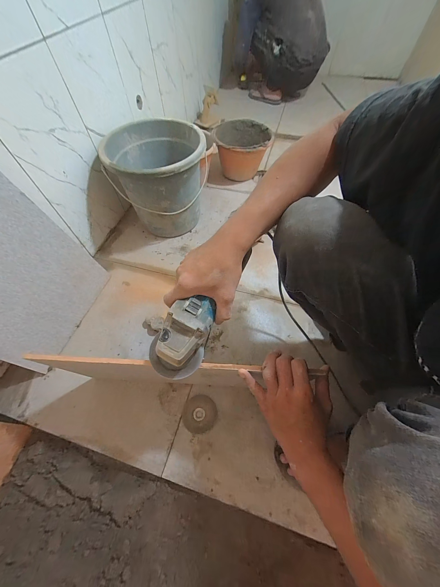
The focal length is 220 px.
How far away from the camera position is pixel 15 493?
19.02 inches

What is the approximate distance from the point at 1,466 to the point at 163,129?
39.84 inches

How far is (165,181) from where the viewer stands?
0.651 metres

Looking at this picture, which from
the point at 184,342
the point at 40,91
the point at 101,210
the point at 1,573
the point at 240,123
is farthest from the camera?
the point at 240,123

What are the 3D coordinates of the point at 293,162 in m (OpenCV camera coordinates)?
(0.105, -0.187, 0.319)

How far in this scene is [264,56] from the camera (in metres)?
1.253

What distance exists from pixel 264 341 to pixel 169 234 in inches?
20.56

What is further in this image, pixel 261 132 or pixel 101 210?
pixel 261 132

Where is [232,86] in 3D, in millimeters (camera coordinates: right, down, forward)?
(100, -1624, 1751)

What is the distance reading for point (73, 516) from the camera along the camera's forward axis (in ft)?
1.536

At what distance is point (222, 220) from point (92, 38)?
0.624m

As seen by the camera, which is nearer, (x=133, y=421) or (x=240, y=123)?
(x=133, y=421)

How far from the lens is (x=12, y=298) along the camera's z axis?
19.86 inches

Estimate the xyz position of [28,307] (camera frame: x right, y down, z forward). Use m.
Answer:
(-0.459, 0.034, 0.536)

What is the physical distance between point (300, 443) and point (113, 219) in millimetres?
918

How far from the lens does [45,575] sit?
428 mm

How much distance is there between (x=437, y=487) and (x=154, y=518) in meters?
0.556

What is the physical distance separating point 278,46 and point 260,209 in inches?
57.63

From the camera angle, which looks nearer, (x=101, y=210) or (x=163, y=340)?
(x=163, y=340)

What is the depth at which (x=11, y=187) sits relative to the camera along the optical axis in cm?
48.2

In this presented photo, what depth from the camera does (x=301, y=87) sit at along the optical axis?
140.8 centimetres

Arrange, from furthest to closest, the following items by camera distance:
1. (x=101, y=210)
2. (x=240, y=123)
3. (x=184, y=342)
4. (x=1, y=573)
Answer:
(x=240, y=123) → (x=101, y=210) → (x=1, y=573) → (x=184, y=342)

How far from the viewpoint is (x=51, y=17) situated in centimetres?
52.4
